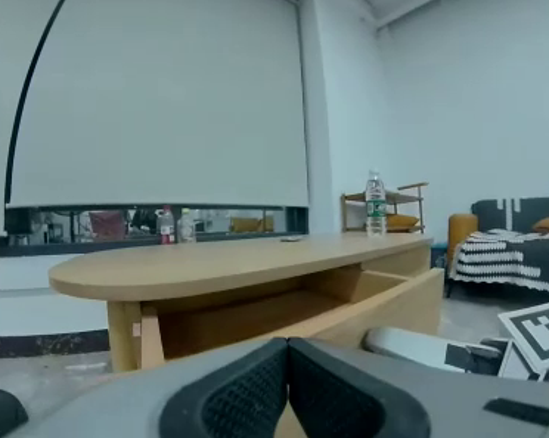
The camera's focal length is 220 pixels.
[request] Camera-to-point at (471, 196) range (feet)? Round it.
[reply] About 5 ft
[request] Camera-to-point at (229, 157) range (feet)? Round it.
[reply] About 4 ft
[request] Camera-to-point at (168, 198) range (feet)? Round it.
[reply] About 4 ft
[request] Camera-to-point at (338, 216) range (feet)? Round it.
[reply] About 5 ft
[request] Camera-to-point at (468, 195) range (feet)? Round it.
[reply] About 5 ft
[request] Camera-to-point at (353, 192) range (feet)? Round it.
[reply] About 5 ft
